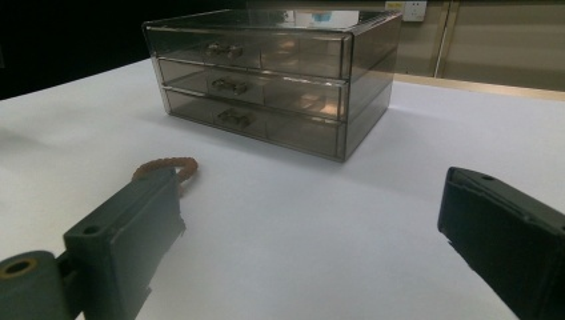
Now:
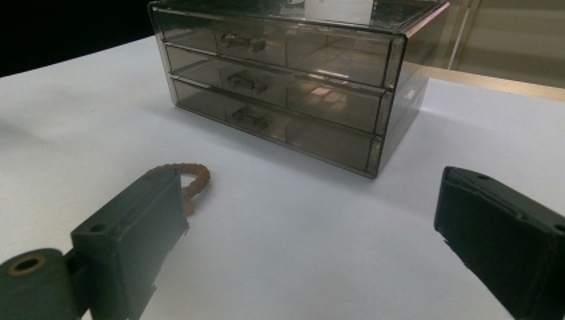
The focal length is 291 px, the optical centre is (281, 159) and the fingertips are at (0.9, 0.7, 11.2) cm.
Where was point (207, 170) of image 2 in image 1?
[195, 161]
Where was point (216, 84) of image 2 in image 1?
[204, 90]
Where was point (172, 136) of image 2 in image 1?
[165, 138]
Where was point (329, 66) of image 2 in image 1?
[299, 65]
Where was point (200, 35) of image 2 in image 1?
[189, 48]
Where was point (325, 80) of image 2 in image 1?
[297, 78]
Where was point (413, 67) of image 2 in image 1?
[370, 63]
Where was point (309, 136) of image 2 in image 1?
[286, 130]
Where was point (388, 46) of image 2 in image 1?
[340, 43]
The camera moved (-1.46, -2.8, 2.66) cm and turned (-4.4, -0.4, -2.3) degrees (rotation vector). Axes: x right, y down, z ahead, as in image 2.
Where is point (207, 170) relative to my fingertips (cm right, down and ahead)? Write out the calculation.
Match in image 1: (195, 161)
Lens distortion: small
With the camera's turn undone = (195, 161) rotated by (4.4, 0.4, 2.3) degrees = (197, 135)
Parallax in y = 135 - 170 = -35 px
Pixels from centre = 135 - 159 = -24 px
Depth = (focal length × move down - pixels from centre × move ahead) / parallax = (291 × (-2.8) - (-24) × 2.66) / (-35) = (-814.8 - (-63.84)) / (-35) = -750.96 / (-35) = 21.5 cm
Right of the camera = (x - centre x) × depth / focal length = (207 - 281) × 21.5 / 291 = -5.5 cm
Down from the camera = (y - centre y) × depth / focal length = (170 - 159) × 21.5 / 291 = 0.8 cm
From the fingertips = (right, down, depth) - fingertips = (-5.5, 0.8, 21.5) - (0.9, 0.7, 11.2) = (-6.4, 0.1, 10.3) cm
Between the fingers? no
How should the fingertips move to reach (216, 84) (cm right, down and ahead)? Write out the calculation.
Match in image 1: (204, 90)
Lens distortion: small
With the camera's turn undone = (204, 90) rotated by (4.4, 0.4, 2.3) degrees = (208, 63)
Parallax in y = 63 - 84 = -21 px
Pixels from centre = 63 - 159 = -96 px
Depth = (focal length × move down - pixels from centre × move ahead) / parallax = (291 × (-2.8) - (-96) × 2.66) / (-21) = (-814.8 - (-255.36)) / (-21) = -559.44 / (-21) = 26.6 cm
Right of the camera = (x - centre x) × depth / focal length = (216 - 281) × 26.6 / 291 = -5.9 cm
Down from the camera = (y - centre y) × depth / focal length = (84 - 159) × 26.6 / 291 = -6.9 cm
From the fingertips = (right, down, depth) - fingertips = (-5.9, -6.9, 26.6) - (0.9, 0.7, 11.2) = (-6.8, -7.6, 15.4) cm
Between the fingers? no
